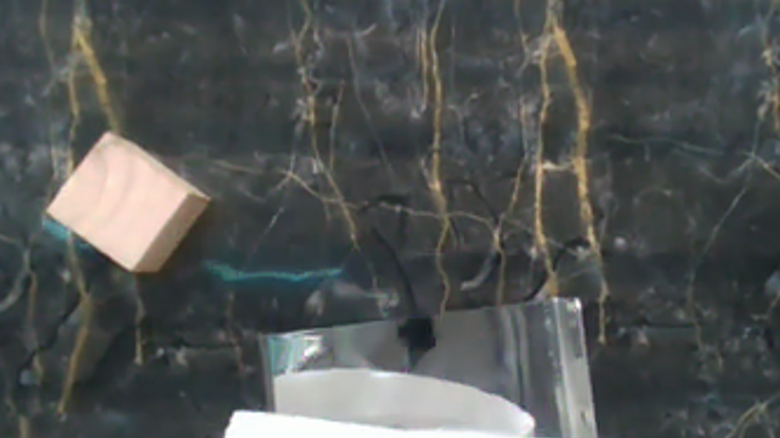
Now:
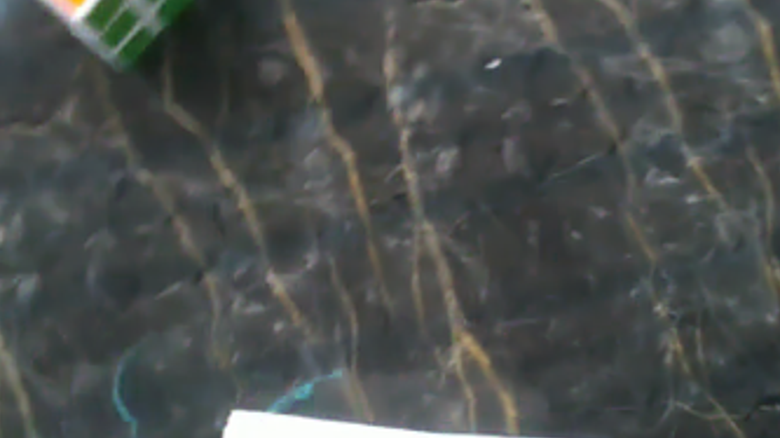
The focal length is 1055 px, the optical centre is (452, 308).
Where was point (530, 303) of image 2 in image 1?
[635, 12]
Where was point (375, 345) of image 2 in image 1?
[462, 12]
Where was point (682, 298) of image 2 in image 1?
out of view
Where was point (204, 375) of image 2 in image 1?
out of view
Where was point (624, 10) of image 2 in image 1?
out of view
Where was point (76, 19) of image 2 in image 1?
out of view
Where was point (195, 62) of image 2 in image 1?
out of view
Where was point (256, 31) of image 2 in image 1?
out of view
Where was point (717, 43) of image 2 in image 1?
out of view
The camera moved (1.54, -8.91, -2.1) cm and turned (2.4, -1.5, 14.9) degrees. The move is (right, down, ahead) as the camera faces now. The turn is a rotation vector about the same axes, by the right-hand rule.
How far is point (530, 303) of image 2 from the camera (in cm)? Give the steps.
Same point in image 1: (635, 12)
Lens distortion: small
Corrected for the turn = (635, 12) rotated by (-2.4, 1.5, -14.9) degrees = (585, 17)
Parallax in y = 17 - 303 = -286 px
Pixels from centre = 17 - 308 = -291 px
Depth = (focal length * move down - pixels from centre * move ahead) / parallax = (1055 * (-8.91) - (-291) * (-2.1)) / (-286) = (-9400.05 - 611.1) / (-286) = -10011.15 / (-286) = 35.0 cm
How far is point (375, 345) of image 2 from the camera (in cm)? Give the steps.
Same point in image 1: (462, 12)
Lens distortion: small
Corrected for the turn = (462, 12) rotated by (-2.4, 1.5, -14.9) degrees = (419, 62)
Parallax in y = 62 - 345 = -283 px
Pixels from centre = 62 - 308 = -246 px
Depth = (focal length * move down - pixels from centre * move ahead) / parallax = (1055 * (-8.91) - (-246) * (-2.1)) / (-283) = (-9400.05 - 516.6) / (-283) = -9916.65 / (-283) = 35.0 cm
